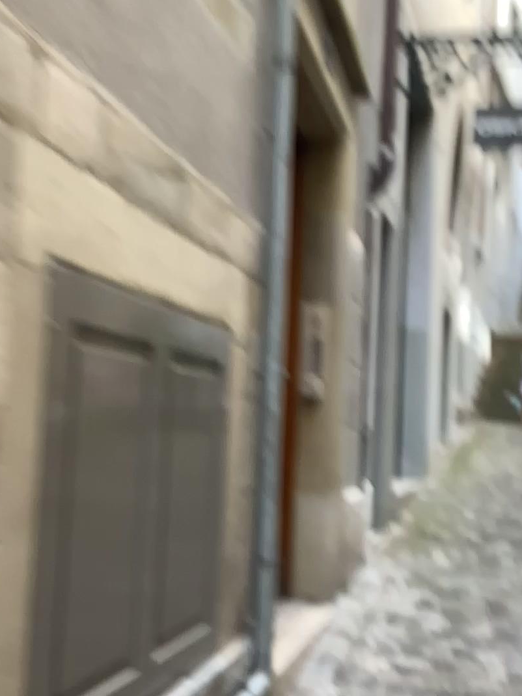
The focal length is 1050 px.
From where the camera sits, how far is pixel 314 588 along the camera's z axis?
4.72 m

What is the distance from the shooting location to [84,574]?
191cm

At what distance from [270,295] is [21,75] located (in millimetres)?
1812

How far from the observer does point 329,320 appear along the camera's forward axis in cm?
489

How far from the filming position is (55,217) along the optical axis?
1.76 m

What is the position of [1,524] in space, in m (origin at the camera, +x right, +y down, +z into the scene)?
(-0.39, 0.26, 1.58)

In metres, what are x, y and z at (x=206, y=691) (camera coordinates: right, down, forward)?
(-0.14, 0.87, 2.65)

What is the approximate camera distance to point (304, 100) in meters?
4.60

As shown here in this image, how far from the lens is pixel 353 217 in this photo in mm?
4973

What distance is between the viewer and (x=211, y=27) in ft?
8.93

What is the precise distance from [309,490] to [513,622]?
1052mm

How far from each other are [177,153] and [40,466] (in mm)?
969

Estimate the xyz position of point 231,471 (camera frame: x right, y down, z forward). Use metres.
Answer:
(-0.08, 0.34, 2.90)

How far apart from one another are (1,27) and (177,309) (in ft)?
3.14

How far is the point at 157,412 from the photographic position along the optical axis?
7.59ft

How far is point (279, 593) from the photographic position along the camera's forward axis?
4.60m
